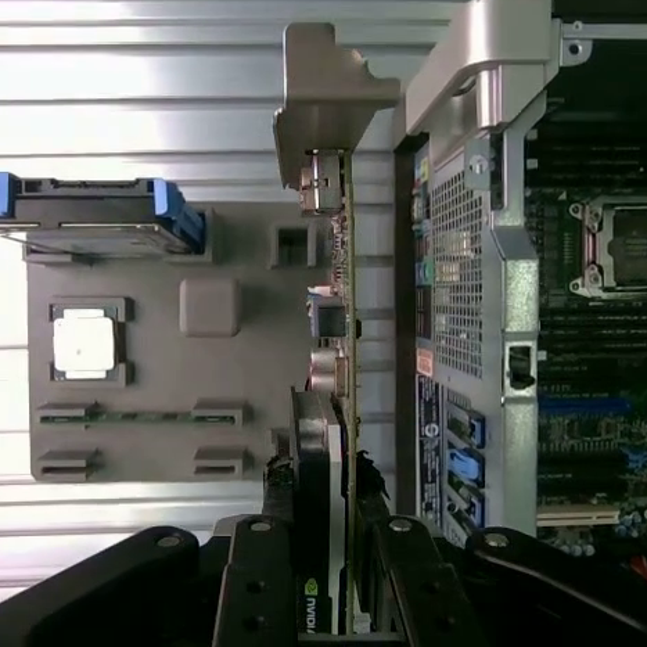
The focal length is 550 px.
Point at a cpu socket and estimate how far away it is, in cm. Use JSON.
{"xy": [639, 238], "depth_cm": 39.6}
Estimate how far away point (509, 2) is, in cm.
24.0
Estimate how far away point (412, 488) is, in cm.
40.4
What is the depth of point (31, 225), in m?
0.251
